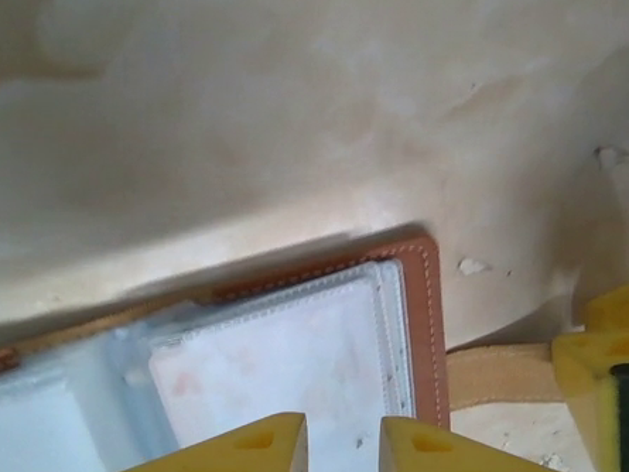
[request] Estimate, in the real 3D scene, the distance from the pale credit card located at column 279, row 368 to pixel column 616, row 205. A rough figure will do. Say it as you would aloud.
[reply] one hundred twelve millimetres
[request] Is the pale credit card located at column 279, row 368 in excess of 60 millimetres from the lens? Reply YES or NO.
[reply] YES
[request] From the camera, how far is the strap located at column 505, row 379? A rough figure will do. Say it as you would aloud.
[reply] one hundred seventy-two millimetres
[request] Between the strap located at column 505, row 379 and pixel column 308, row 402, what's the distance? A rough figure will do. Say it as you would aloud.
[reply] sixty-nine millimetres
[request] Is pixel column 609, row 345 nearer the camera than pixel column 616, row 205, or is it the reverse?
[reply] pixel column 609, row 345
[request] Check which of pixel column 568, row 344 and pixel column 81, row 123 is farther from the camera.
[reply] pixel column 568, row 344
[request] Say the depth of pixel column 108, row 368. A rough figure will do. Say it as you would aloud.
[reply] one hundred twenty-nine millimetres
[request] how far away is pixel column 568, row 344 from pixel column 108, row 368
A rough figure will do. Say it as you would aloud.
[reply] one hundred twenty millimetres
